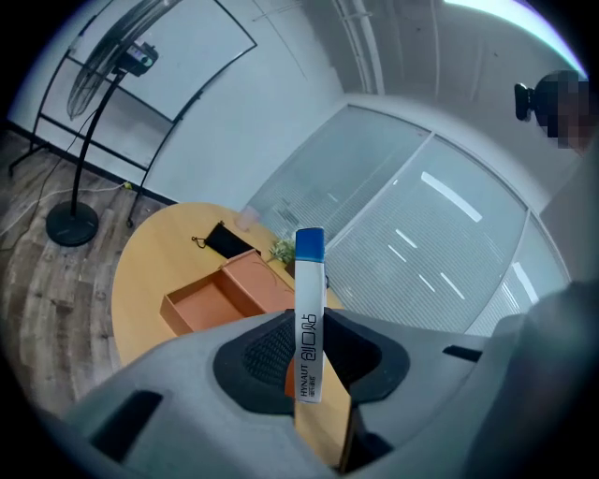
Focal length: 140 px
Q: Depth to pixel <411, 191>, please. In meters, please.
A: approx. 0.857 meters
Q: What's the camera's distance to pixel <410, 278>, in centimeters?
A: approx. 74.2 centimeters
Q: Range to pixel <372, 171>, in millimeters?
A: approx. 1025 millimeters
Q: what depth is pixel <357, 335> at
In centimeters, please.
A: approx. 6.2 centimeters
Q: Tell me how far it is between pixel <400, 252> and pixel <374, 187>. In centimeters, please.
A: approx. 51.9 centimeters
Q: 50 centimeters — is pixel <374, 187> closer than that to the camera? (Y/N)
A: N
